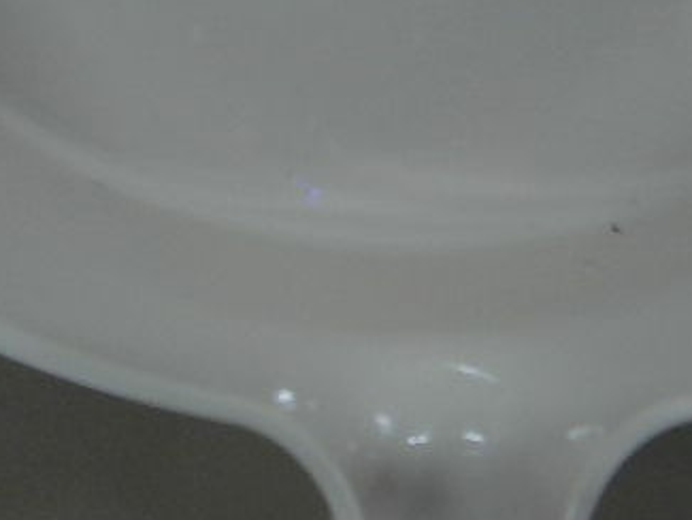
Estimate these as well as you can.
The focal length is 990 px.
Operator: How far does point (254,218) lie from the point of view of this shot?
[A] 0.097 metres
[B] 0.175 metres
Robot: B
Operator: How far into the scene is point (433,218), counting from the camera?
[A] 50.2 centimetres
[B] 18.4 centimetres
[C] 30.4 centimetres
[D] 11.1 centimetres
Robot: B
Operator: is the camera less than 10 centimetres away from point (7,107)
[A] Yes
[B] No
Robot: B
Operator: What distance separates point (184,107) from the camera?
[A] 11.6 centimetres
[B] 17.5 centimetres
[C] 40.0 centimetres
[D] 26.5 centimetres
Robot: B
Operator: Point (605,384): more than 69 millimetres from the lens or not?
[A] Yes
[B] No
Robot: A
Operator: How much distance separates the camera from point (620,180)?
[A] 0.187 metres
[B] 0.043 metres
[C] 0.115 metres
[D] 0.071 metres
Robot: A
